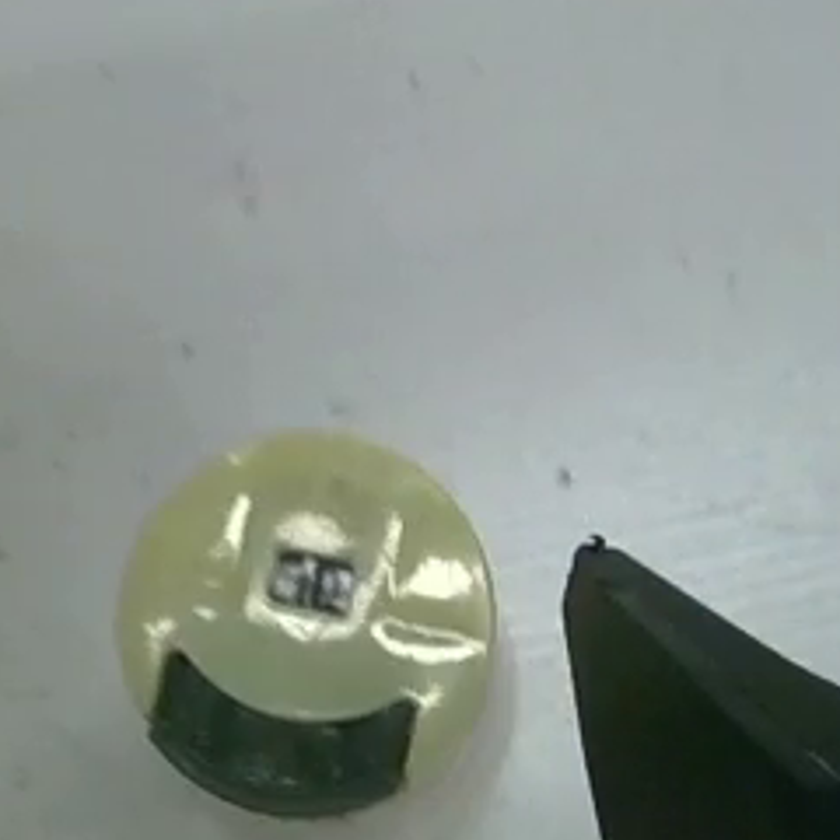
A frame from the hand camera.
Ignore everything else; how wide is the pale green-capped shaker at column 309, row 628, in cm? 5 cm
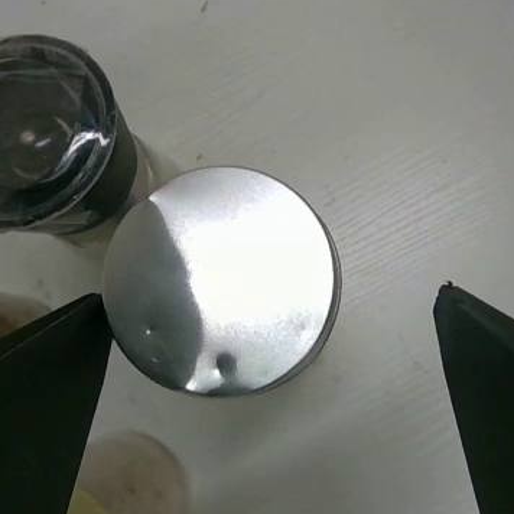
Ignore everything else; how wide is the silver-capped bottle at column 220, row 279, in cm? 5 cm
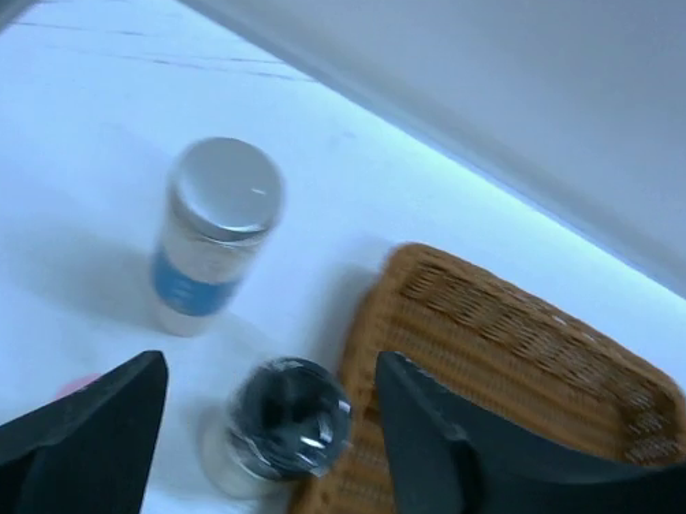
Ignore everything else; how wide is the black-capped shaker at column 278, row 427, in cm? 6 cm
